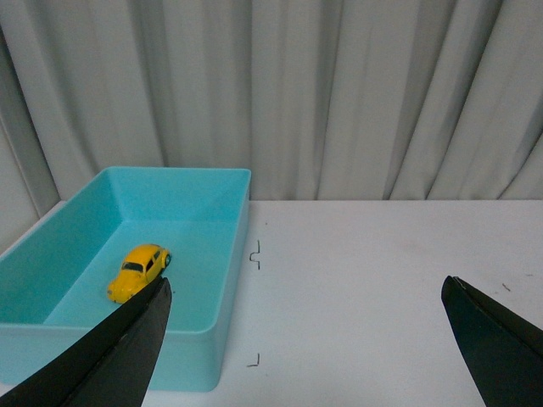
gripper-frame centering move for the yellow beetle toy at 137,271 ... left 17.2 cm, then down 20.5 cm
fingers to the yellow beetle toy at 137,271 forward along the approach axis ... 24.2 cm
